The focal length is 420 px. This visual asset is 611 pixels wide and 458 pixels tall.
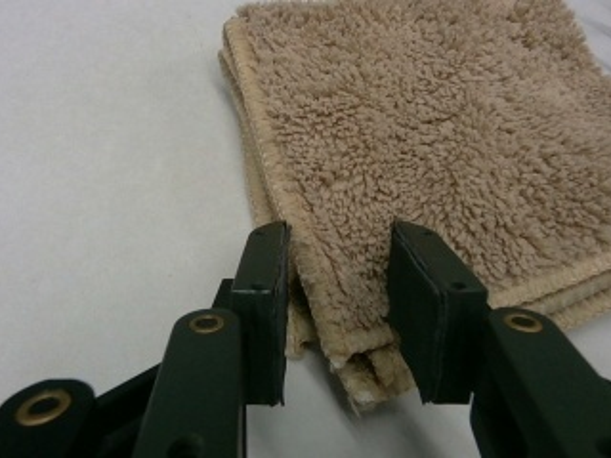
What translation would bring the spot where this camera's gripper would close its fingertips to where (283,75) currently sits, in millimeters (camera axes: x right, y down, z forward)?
(-15, -49, 4)

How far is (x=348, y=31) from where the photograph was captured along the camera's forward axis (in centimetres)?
13.4

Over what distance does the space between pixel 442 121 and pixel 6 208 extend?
128 millimetres

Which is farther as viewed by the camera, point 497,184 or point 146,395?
point 497,184

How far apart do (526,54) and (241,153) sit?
9.8 cm

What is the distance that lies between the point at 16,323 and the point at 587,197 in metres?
0.145

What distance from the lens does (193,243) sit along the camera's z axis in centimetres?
12.0

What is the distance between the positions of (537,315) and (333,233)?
0.139 ft

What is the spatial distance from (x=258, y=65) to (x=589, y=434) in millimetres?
109

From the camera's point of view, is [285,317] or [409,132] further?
[409,132]

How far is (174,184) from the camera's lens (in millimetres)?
130

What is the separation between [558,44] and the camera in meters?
0.138

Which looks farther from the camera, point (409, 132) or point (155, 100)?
point (155, 100)

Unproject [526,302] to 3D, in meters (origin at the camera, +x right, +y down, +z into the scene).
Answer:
(0.048, 0.016, 0.090)

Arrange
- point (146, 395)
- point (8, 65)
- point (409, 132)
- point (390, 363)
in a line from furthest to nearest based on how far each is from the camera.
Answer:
point (8, 65) → point (409, 132) → point (390, 363) → point (146, 395)

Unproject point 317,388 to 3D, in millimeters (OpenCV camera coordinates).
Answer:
(3, 39, 102)

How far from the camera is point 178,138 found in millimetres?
139

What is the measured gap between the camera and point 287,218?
92 millimetres

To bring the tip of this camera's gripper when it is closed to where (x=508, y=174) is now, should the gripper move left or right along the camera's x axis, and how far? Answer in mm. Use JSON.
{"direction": "right", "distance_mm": 41}

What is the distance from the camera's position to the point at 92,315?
108mm

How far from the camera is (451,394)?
71mm

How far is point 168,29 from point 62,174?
0.252 ft

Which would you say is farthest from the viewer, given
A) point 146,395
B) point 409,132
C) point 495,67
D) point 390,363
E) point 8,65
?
point 8,65

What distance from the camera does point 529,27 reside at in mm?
139

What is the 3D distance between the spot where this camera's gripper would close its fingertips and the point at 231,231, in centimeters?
3.2

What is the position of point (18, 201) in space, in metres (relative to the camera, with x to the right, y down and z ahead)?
(-0.086, -0.008, 0.123)

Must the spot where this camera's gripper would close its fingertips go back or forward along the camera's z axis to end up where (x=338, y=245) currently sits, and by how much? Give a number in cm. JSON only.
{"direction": "back", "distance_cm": 2.2}
